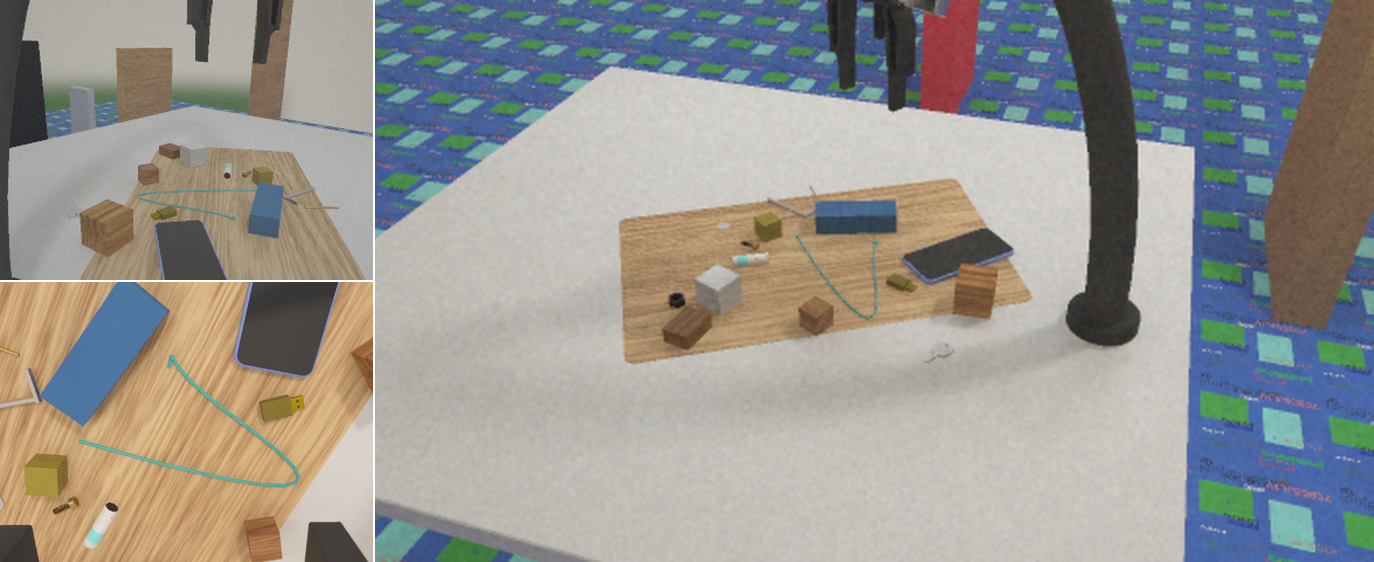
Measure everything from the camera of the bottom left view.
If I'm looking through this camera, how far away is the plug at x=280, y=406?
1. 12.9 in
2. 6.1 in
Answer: 1.
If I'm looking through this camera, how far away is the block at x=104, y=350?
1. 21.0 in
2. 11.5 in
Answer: 2.
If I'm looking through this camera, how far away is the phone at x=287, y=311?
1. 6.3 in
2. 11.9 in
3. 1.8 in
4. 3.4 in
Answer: 2.
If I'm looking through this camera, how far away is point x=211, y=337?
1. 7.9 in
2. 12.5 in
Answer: 2.
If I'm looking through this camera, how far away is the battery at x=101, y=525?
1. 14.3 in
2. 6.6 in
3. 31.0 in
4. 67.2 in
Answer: 1.
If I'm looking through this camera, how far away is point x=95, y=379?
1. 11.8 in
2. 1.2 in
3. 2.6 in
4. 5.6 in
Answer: 1.
